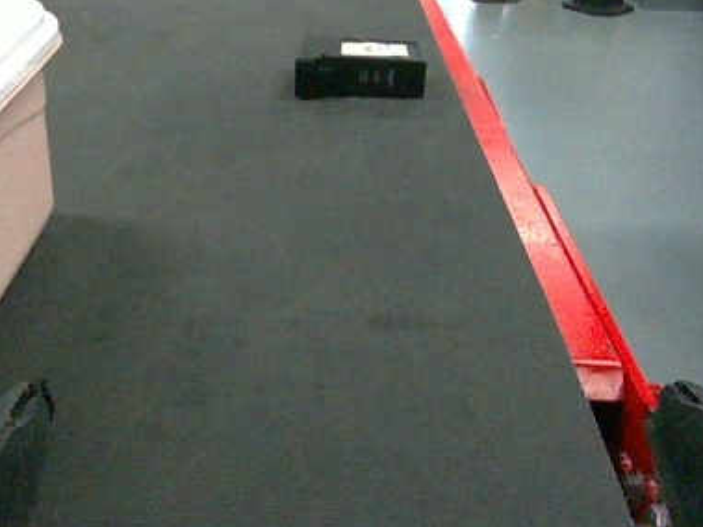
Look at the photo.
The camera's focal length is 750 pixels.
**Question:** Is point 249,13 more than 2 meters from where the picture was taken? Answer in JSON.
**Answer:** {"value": false}

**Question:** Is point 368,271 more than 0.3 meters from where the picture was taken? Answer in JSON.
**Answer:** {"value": true}

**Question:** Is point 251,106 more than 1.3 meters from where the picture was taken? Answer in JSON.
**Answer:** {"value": false}

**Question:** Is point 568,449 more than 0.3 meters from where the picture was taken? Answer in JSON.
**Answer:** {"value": true}

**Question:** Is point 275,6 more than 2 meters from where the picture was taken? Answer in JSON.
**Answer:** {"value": false}

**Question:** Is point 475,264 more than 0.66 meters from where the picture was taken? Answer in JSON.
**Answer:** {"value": false}

